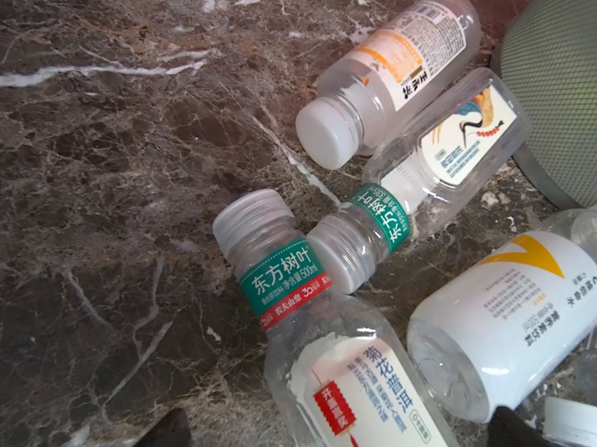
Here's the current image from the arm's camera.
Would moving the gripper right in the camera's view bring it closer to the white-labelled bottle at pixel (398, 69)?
yes
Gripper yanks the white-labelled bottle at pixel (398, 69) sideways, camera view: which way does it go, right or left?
left
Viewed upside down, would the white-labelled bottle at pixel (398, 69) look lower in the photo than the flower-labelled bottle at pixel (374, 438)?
yes
